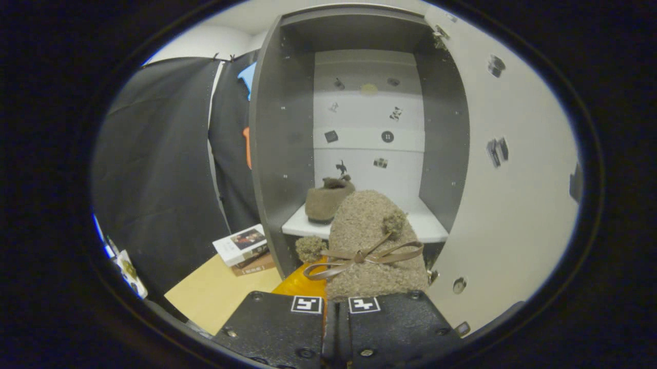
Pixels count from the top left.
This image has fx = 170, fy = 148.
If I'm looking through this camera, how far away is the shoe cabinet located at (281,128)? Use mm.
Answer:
The shoe cabinet located at (281,128) sits about 313 millimetres away.
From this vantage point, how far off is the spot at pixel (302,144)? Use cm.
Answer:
Maybe 43.0 centimetres.
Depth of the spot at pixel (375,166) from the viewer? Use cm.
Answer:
It's 50.3 centimetres away.
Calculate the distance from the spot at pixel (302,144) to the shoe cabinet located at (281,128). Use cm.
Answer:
approx 12.0 centimetres
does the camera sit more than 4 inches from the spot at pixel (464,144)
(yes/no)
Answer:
yes
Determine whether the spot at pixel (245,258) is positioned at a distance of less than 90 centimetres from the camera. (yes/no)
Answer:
yes
